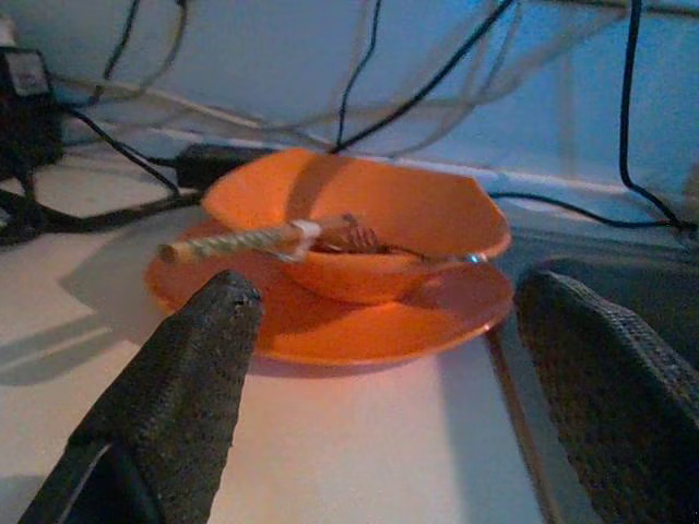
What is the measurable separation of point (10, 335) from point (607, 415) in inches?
10.86

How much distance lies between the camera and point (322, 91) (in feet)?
1.403

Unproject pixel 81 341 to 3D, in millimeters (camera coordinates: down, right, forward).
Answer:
(38, -145, 235)

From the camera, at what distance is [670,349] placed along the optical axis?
68 mm

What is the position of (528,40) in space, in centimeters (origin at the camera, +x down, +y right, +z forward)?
(-20.5, 15.6, 38.9)

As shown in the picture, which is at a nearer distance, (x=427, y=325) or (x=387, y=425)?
(x=387, y=425)

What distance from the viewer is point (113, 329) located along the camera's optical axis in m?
0.245

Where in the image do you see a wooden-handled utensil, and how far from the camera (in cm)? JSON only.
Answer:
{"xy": [235, 243], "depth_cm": 16.7}

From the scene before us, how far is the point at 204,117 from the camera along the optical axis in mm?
454

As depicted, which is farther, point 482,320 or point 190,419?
point 482,320

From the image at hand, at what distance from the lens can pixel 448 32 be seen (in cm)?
38.7

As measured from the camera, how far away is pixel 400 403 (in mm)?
223

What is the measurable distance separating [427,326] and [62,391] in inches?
7.44

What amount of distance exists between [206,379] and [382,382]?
6.73 inches

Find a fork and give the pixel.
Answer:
(421, 254)

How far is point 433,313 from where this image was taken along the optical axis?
10.75 inches

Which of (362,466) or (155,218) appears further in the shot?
(155,218)

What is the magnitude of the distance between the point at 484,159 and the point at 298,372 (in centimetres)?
32.8

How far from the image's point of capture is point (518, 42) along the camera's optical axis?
39.0 cm
